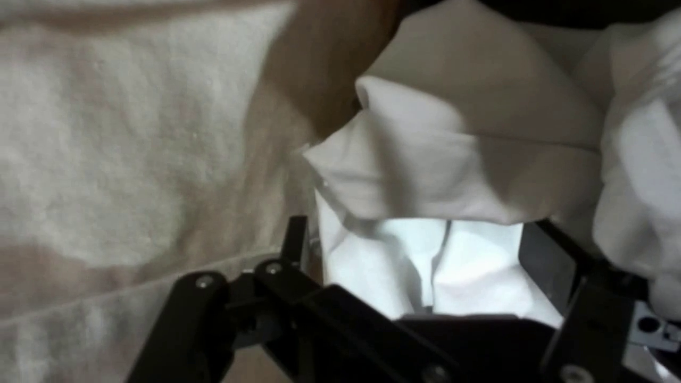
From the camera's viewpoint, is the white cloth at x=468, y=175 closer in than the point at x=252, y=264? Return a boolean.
True

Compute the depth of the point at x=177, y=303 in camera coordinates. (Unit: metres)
About 0.099 metres.

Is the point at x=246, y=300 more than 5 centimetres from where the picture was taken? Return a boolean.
True

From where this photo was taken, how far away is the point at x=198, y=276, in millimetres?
About 108 millimetres.

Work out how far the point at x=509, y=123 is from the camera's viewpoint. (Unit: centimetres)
About 11.6 centimetres.

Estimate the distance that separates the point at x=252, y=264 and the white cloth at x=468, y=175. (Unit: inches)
About 3.7 inches.

